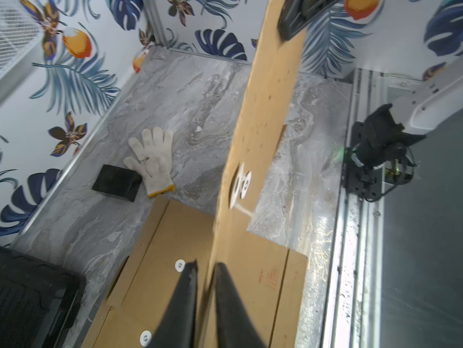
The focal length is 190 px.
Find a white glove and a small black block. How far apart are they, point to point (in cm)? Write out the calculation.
White glove: pixel (155, 162), depth: about 54.9 cm
Small black block: pixel (117, 182), depth: about 50.0 cm
Difference across the image: about 9.9 cm
Depth difference = 54.9 - 50.0 = 4.9 cm
Distance = sqrt(difference across the image^2 + depth difference^2) = sqrt(9.9^2 + 4.9^2) = 11.0 cm
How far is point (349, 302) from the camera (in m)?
0.383
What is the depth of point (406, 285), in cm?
38.1
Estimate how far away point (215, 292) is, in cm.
7.8
